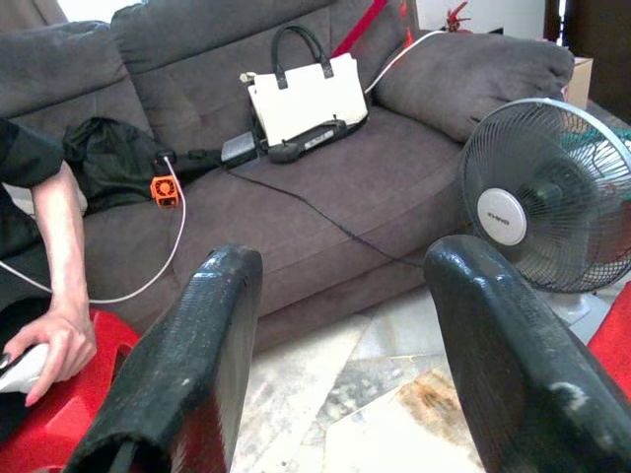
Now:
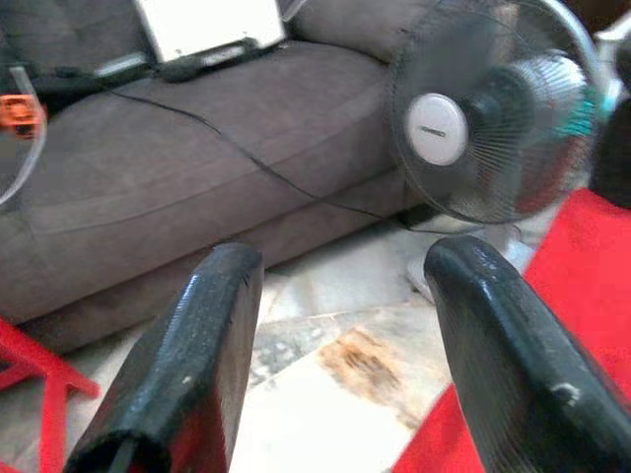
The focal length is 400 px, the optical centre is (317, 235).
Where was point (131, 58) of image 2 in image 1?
[244, 140]
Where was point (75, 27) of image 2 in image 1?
[200, 114]
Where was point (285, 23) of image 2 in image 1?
[367, 94]
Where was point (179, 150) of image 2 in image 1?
[288, 226]
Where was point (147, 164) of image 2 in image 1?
[263, 237]
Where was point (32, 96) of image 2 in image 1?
[173, 177]
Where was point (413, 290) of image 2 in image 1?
hidden
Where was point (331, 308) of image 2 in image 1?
[409, 351]
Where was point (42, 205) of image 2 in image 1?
[190, 271]
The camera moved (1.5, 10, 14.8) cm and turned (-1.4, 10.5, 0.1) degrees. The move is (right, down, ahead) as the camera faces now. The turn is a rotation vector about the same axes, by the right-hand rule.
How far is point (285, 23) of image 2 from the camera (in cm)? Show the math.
Same point in image 1: (367, 94)
Lens distortion: small
With the camera's turn undone = (367, 94) rotated by (1.4, -10.5, -0.1) degrees = (293, 84)
Disparity in y = 84 - 23 = 61 px
Pixels from centre = 84 - 235 = -151 px
Depth = (focal length * move down - pixels from centre * move ahead) / disparity = (400 * 10 - (-151) * 14.8) / 61 = (4000 - (-2234.8)) / 61 = 6234.8 / 61 = 102.2 cm
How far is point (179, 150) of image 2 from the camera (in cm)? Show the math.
Same point in image 1: (288, 226)
Lens distortion: small
With the camera's turn undone = (288, 226) rotated by (1.4, -10.5, -0.1) degrees = (212, 216)
Disparity in y = 216 - 150 = 66 px
Pixels from centre = 216 - 235 = -19 px
Depth = (focal length * move down - pixels from centre * move ahead) / disparity = (400 * 10 - (-19) * 14.8) / 66 = (4000 - (-281.2)) / 66 = 4281.2 / 66 = 64.9 cm
